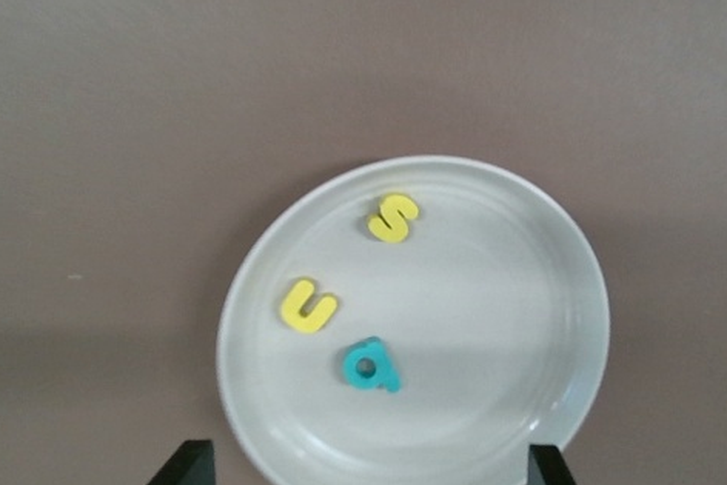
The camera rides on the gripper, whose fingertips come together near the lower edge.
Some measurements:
[request] In this image, is the beige plate at pixel column 566, row 382 less than 30cm from the tips of the fingers? Answer in JSON.
[reply] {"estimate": true}
